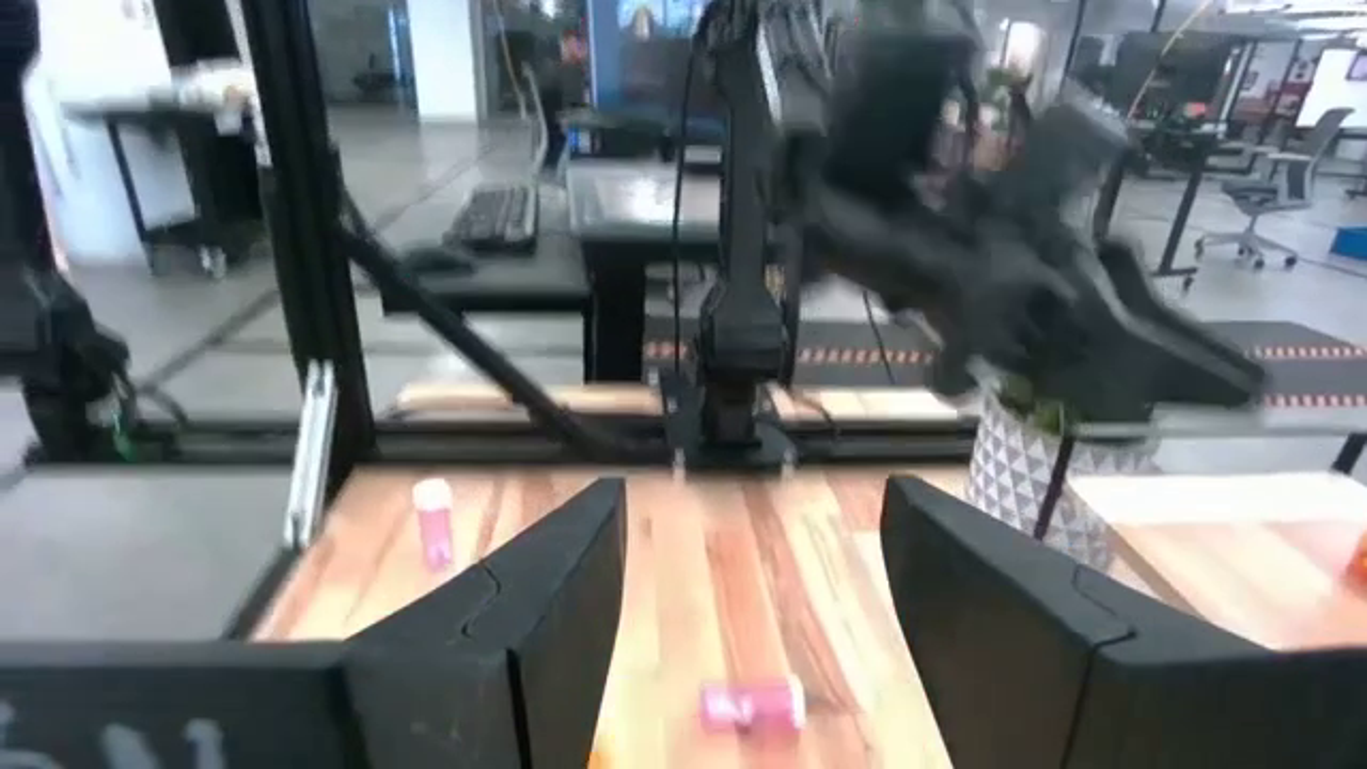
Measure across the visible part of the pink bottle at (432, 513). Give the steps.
True size ≈ 7.4 cm
Opposite edges: (432, 479), (432, 569)
Size in pixels = 569 - 479 = 90 px
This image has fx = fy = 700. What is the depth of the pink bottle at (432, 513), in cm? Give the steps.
Distance = focal length × true size / size in pixels = 700 × 7.4 / 90 = 57.6 cm
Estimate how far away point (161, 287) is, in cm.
354.3
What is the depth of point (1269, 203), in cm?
486.1
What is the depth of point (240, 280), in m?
3.719
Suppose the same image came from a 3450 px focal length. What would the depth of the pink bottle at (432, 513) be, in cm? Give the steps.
Distance = focal length × true size / size in pixels = 3450 × 7.4 / 90 = 283.7 cm
